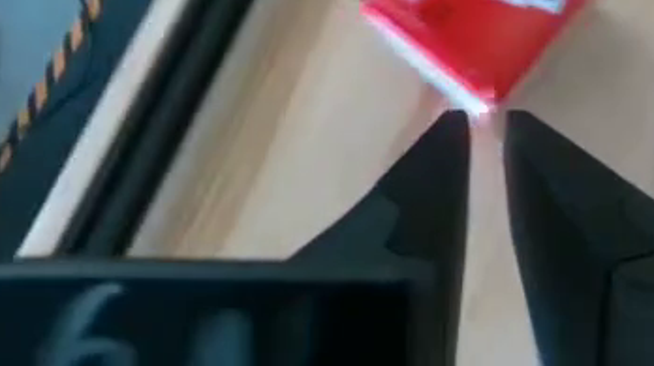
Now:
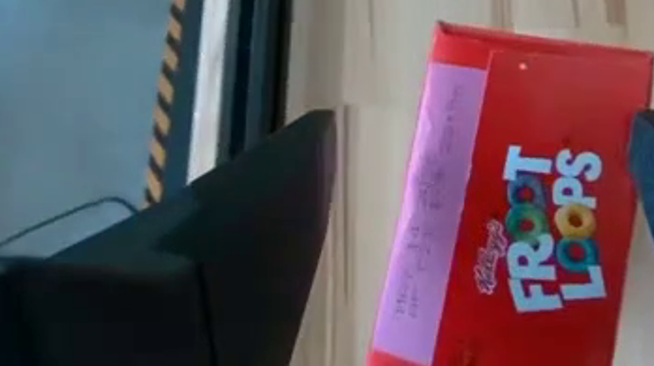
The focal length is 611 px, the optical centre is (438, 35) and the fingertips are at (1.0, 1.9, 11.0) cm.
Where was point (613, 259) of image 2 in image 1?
out of view
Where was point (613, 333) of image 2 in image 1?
[550, 38]
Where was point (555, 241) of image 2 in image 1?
out of view
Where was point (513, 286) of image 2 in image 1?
out of view
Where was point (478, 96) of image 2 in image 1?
out of view
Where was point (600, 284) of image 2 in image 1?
[559, 5]
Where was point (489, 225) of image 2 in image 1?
out of view
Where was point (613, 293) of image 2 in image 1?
[565, 15]
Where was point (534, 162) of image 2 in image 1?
out of view
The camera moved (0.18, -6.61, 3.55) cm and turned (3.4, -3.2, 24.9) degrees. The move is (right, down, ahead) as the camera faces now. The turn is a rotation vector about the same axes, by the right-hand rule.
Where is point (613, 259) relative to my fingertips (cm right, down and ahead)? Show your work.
In image 1: out of view, so can't triangulate
Depth ≈ 10.8 cm
Right of the camera = (x - centre x) · depth / focal length = (613 - 438) · 10.8 / 611 = 3.1 cm
Down from the camera = (y - centre y) · depth / focal length = (259 - 35) · 10.8 / 611 = 4.0 cm
Offset = (right, down, depth) - fingertips = (3.1, 4.0, 10.8) - (1.0, 1.9, 11.0) = (2.1, 2.1, -0.2) cm
Between the fingers? no
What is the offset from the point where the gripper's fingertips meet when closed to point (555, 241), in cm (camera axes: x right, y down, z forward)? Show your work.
In image 1: out of view, so can't triangulate
Depth ≈ 11.0 cm
Right of the camera = (x - centre x) · depth / focal length = (555 - 438) · 11.0 / 611 = 2.1 cm
Down from the camera = (y - centre y) · depth / focal length = (241 - 35) · 11.0 / 611 = 3.7 cm
Offset = (right, down, depth) - fingertips = (2.1, 3.7, 11.0) - (1.0, 1.9, 11.0) = (1.1, 1.8, 0.0) cm
Between the fingers? maybe
